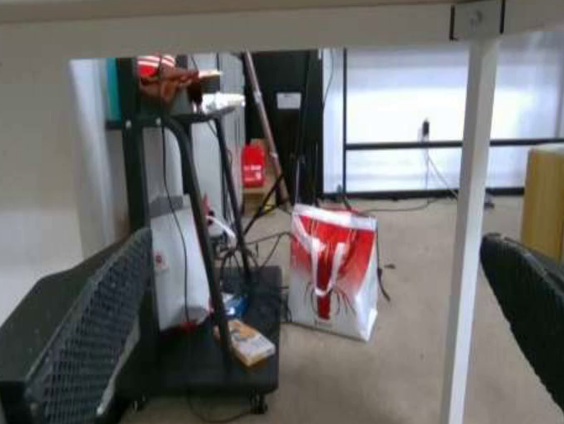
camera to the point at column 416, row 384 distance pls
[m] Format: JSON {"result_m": 1.16}
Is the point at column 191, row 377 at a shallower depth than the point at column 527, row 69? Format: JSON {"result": true}
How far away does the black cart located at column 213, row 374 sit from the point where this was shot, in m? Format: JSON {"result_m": 1.08}
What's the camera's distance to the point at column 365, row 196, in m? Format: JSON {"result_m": 3.07}
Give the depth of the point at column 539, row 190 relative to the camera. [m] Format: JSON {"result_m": 1.78}
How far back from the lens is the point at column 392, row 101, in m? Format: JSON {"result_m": 2.94}
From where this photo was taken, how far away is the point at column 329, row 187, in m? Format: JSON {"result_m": 3.04}
